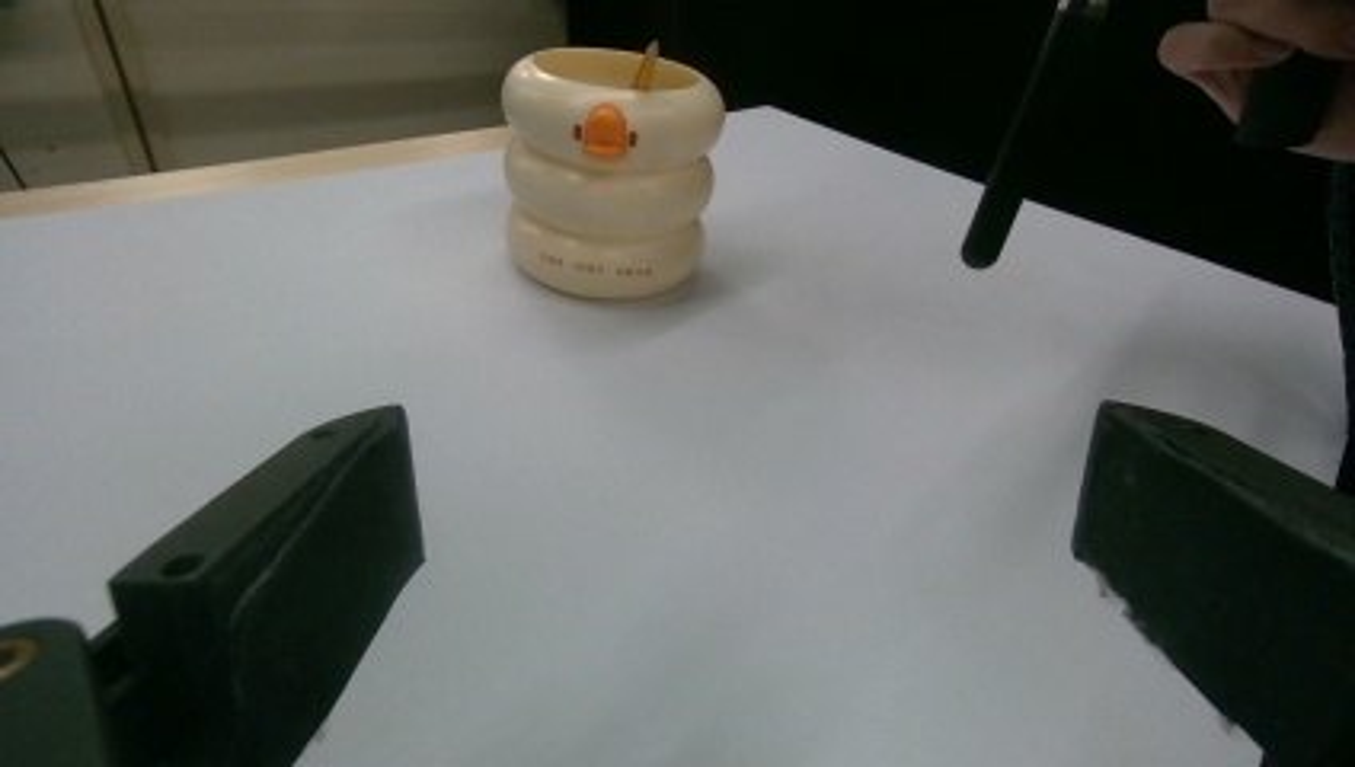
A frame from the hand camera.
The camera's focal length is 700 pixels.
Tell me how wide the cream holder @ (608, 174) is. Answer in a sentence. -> The real-world width of the cream holder @ (608, 174) is close to 96 millimetres.
